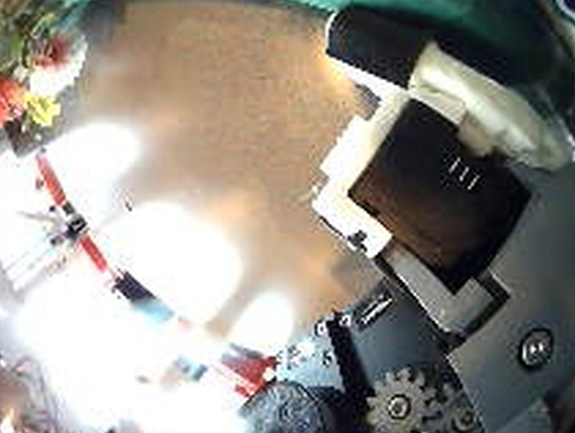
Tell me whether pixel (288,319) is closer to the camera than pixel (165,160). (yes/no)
no
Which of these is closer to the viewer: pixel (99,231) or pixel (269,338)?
pixel (269,338)
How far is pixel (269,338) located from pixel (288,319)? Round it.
0.08 m
